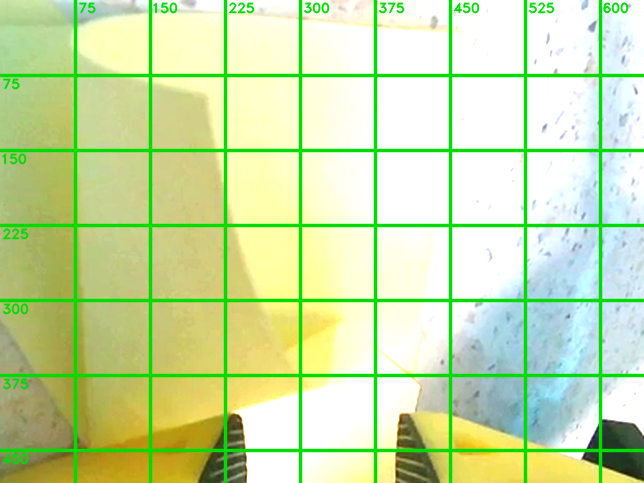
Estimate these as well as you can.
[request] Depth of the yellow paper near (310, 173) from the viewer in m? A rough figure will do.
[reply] 0.08 m from the camera.
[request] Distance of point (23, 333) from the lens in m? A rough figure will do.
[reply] It's about 0.07 m away.
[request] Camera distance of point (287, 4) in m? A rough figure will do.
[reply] 0.08 m from the camera.
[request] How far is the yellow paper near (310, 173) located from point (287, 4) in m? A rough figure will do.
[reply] Best guess: 0.02 m.
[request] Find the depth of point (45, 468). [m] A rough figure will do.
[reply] The camera is 0.07 m from point (45, 468).
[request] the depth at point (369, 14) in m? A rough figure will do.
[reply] Looks like 0.08 m.
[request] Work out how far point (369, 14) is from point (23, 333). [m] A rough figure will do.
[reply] Looks like 0.06 m.
